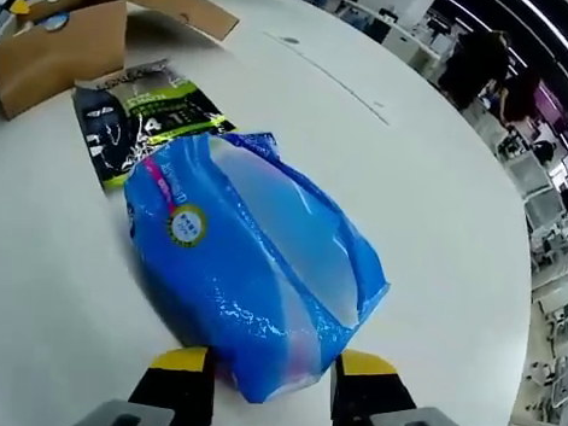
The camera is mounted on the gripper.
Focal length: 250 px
How far away from the viewer does the soft blue plastic bag seen at <245, 263> sit (millimetres)? No need to be exact. -> Around 93 mm.
Hey, which is nearer the camera, point <80, 331> or the green-and-black packet seen at <148, 118>? -> Point <80, 331>.
By how much does the camera's distance to point <275, 99> exceed its distance to point <258, 269> (millimetres)? No need to be exact. -> Around 174 mm.
Point <312, 317> or point <476, 284>: which one is nearer the camera? -> Point <312, 317>.
